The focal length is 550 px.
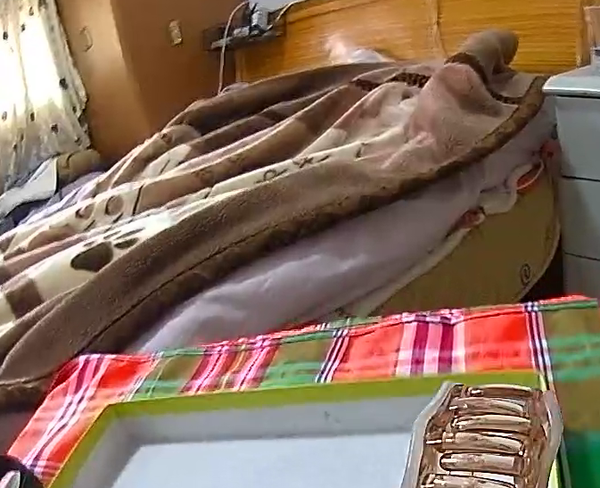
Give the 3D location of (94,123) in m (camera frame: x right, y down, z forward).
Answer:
(-0.972, -0.596, 2.420)

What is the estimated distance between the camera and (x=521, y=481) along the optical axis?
10.0 centimetres

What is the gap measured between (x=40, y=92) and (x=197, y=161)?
5.470 feet

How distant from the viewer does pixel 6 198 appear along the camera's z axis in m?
2.233

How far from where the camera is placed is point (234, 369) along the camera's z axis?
0.386 metres

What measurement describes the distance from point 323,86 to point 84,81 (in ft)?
4.863

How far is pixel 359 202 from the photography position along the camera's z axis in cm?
64.8

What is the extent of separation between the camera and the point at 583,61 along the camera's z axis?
1.034 m

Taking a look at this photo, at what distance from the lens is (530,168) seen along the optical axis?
0.865 metres

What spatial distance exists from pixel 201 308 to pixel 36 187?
6.586 feet

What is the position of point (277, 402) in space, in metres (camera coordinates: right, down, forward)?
(-0.014, 0.088, 0.301)

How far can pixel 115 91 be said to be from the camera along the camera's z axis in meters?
2.089

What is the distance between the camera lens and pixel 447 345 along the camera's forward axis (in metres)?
0.330

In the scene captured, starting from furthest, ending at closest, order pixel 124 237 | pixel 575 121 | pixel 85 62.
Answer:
pixel 85 62
pixel 124 237
pixel 575 121

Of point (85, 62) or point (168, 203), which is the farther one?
point (85, 62)

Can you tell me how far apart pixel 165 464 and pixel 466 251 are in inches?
22.40

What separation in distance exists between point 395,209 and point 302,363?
0.355 m

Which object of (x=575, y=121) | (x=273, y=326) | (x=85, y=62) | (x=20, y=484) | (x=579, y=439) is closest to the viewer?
(x=20, y=484)

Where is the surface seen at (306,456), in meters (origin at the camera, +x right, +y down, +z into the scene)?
(0.001, 0.113, 0.283)

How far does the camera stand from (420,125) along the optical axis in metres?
0.851

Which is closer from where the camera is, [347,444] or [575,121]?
[347,444]

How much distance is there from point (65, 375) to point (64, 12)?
7.673 feet

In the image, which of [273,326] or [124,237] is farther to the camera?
[124,237]
